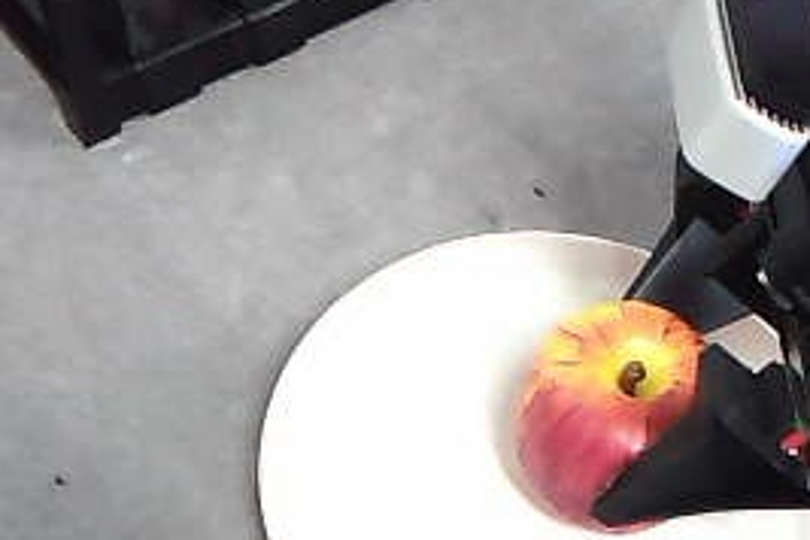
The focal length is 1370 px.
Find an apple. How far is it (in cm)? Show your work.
Location: (611, 383)
Endpoints: (534, 496), (660, 310)
Apparent size = sqrt((660 - 534)^2 + (496 - 310)^2) = 225 px
Physical size ≈ 7.5 cm
Depth = focal length * physical size / apparent size = 1370 * 7.5 / 225 = 45.7 cm
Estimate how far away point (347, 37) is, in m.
0.581
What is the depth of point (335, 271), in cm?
52.1
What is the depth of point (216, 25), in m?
0.545
